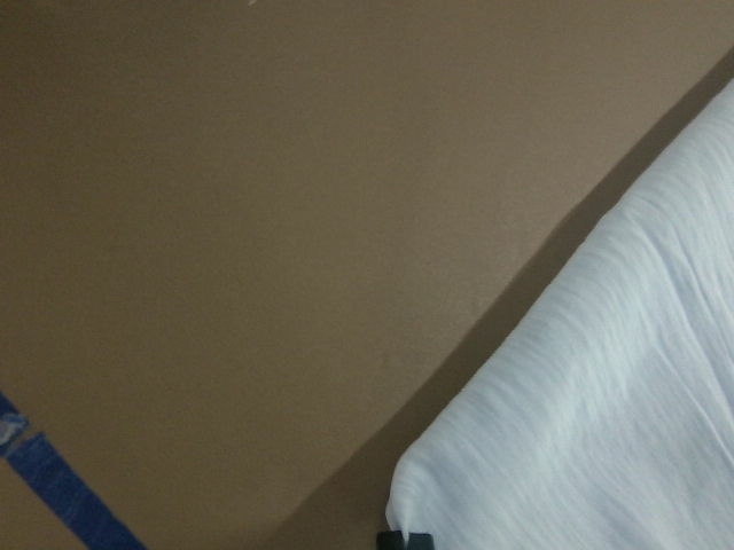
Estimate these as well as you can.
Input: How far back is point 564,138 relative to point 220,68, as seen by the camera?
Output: 4.1 cm
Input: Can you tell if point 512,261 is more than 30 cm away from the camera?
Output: Nope
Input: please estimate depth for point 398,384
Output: 18.3 cm
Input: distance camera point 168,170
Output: 16.7 cm
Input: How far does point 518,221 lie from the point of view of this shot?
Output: 20.0 cm
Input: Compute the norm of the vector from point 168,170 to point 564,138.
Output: 14.9 cm
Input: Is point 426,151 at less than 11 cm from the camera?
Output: Nope
